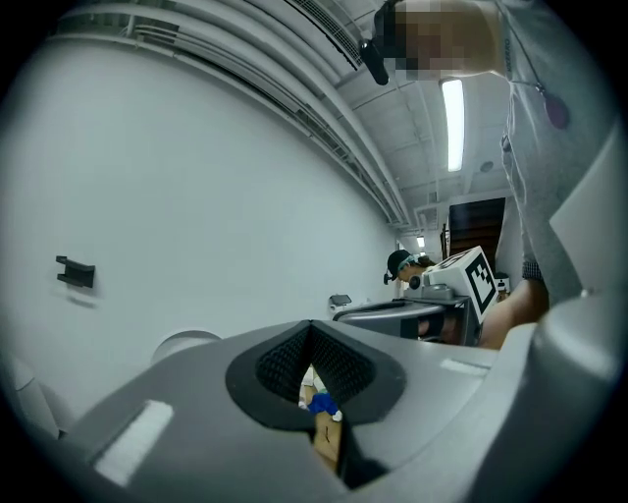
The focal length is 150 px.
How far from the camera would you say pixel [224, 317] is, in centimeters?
Around 68.1 centimeters
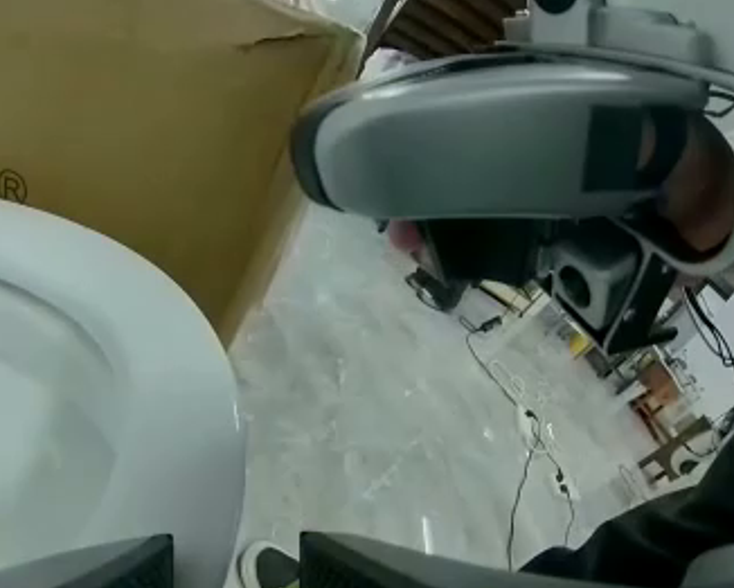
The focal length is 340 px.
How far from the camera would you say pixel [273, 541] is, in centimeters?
Around 48.7 centimeters
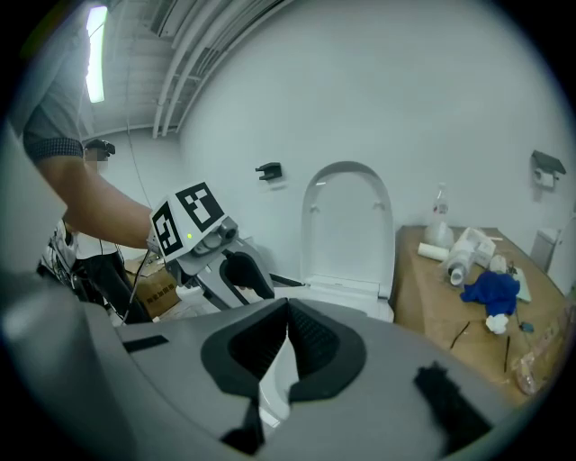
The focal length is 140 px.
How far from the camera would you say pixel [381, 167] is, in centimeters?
Around 58.0 centimeters
